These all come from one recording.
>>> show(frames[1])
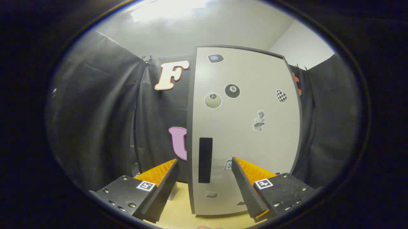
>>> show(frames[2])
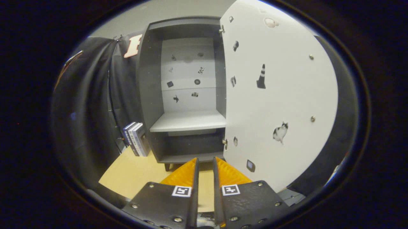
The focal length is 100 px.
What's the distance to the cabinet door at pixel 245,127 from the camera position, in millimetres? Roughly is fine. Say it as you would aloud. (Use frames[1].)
two hundred sixty-six millimetres
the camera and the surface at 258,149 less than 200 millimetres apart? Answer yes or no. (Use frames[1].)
no
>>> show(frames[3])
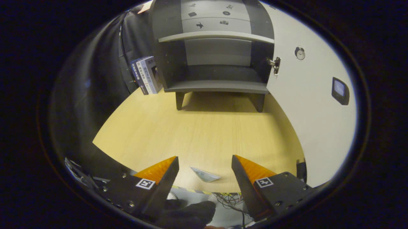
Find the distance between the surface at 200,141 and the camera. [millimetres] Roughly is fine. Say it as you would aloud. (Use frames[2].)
six hundred thirty-seven millimetres
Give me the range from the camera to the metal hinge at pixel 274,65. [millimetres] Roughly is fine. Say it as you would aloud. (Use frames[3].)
two hundred six millimetres
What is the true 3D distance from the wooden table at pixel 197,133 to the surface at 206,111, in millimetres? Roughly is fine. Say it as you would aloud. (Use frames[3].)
one hundred twenty-two millimetres
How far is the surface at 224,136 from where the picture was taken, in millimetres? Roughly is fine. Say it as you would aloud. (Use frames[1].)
two hundred sixty-six millimetres
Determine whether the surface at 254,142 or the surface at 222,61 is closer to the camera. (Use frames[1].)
the surface at 254,142
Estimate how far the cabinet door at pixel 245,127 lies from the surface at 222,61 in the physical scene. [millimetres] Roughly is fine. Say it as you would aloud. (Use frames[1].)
two hundred fifty-six millimetres
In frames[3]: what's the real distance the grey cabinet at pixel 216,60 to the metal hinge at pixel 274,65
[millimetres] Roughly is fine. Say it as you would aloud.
four hundred sixteen millimetres
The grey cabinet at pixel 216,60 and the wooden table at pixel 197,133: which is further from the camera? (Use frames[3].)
the grey cabinet
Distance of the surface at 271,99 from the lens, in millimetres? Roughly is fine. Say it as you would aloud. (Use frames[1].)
two hundred seventy-four millimetres
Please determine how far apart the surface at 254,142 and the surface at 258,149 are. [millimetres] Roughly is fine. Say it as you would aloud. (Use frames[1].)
twenty-eight millimetres
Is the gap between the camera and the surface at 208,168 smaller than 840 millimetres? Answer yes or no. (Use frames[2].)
yes
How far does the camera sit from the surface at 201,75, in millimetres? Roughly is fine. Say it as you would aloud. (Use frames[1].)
two hundred ninety-five millimetres
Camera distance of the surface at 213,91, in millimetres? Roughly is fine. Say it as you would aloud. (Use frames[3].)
five hundred thirteen millimetres
